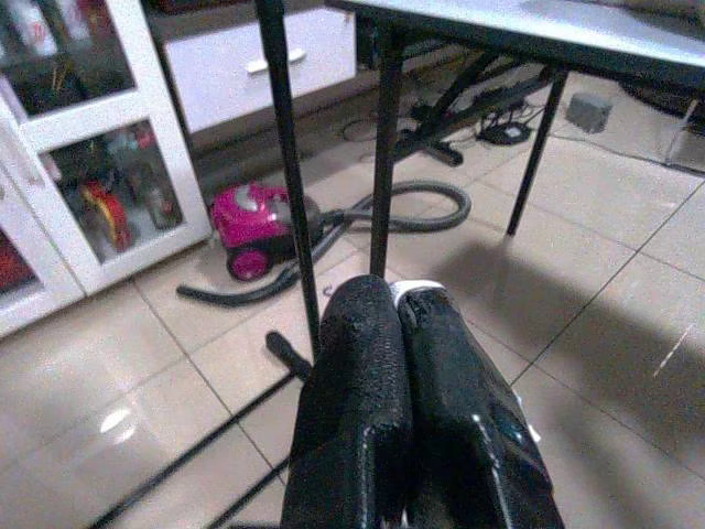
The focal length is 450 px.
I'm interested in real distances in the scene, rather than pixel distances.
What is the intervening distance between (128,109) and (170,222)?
12.22 inches

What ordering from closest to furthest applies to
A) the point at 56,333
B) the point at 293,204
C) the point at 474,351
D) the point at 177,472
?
the point at 474,351 → the point at 293,204 → the point at 177,472 → the point at 56,333

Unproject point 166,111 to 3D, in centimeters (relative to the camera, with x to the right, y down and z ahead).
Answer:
(-41.8, -34.2, 99.4)

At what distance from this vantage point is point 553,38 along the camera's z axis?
39.0cm

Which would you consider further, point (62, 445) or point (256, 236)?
point (256, 236)

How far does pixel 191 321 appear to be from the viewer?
1.054 meters

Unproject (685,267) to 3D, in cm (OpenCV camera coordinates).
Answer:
(87.2, 0.5, 116.7)

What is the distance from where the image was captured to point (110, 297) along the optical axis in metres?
1.118

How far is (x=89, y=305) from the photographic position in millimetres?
1100

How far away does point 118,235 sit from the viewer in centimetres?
107.6

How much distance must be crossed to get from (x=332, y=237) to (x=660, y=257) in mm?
888

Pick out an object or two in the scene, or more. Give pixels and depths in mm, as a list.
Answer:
- pink vacuum cleaner (248, 220): 1081 mm

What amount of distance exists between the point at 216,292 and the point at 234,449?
0.408 meters

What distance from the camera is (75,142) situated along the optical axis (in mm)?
930

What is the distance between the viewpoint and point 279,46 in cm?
47.2

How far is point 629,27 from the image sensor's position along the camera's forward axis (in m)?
0.408

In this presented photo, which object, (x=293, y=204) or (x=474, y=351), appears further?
(x=293, y=204)

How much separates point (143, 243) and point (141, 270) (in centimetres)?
8.8
